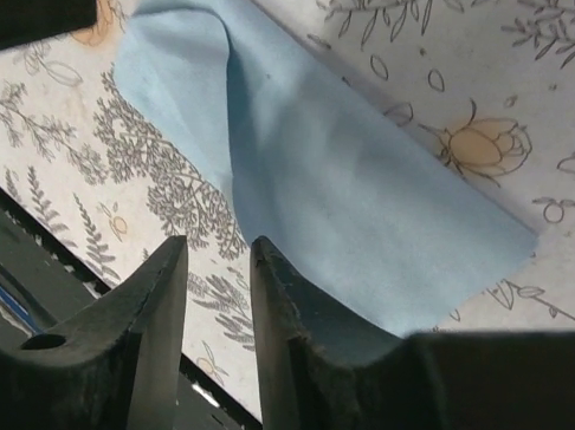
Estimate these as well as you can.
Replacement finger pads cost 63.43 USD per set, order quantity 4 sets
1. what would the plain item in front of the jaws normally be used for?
It looks like a simple cloth, normally used for wiping or drying things.
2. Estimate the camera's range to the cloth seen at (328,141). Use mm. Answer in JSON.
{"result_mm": 157}
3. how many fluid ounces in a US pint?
16 US fluid ounces
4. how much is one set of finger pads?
63.43 USD
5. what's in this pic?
A plain light blue cloth, partly folded over, lies on a pale fabric printed with leaves and flowers, with dark gripper jaws in the foreground.
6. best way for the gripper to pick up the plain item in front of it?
Pinch a raised fold or an edge gently and lift slowly so the layer underneath doesn't come up with it.
